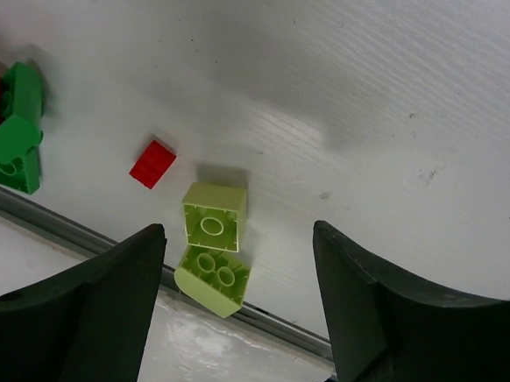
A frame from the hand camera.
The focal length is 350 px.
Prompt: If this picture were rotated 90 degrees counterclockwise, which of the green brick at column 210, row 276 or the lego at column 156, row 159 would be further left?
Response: The lego.

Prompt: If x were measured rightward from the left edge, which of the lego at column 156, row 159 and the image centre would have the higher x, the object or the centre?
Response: The centre.

